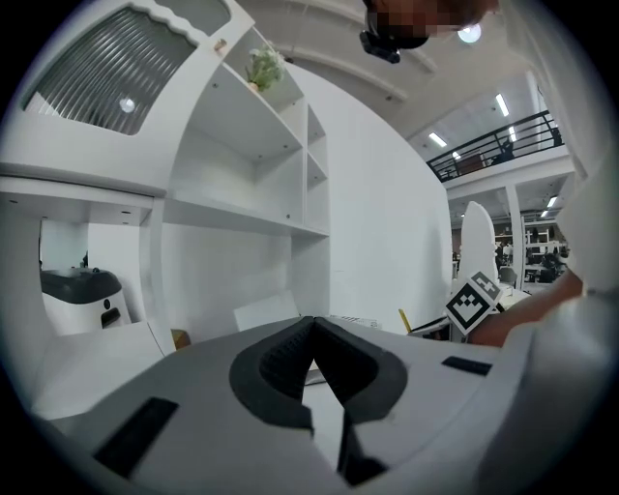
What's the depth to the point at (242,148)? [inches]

18.4

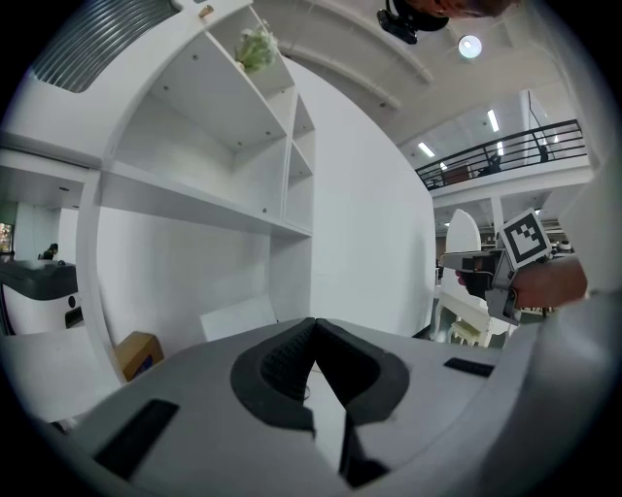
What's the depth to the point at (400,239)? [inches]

51.9

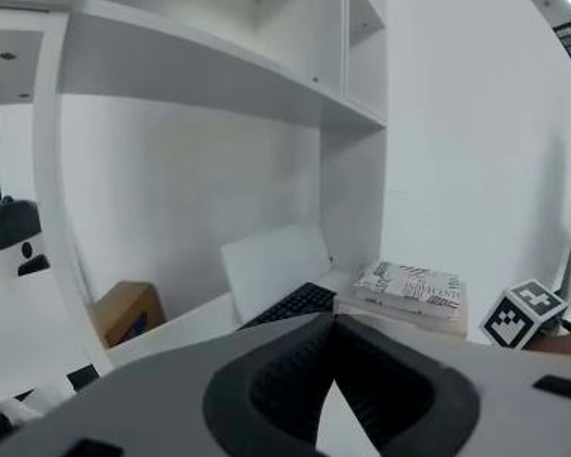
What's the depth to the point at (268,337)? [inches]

3.5

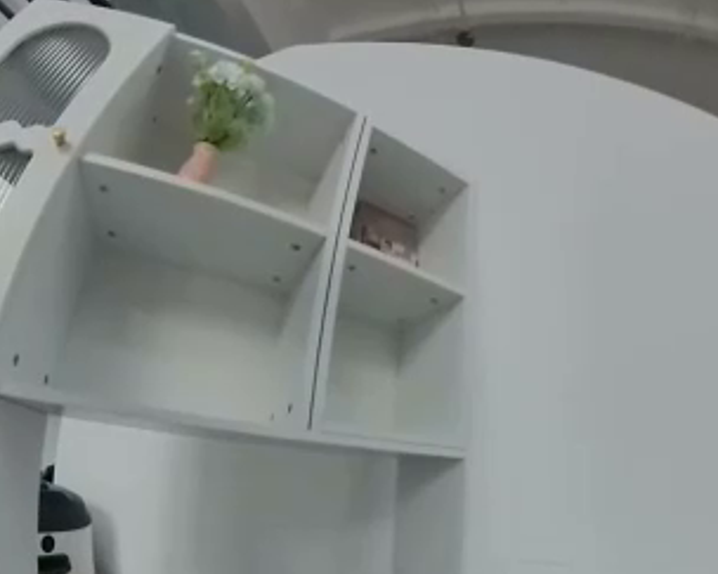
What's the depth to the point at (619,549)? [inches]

17.9

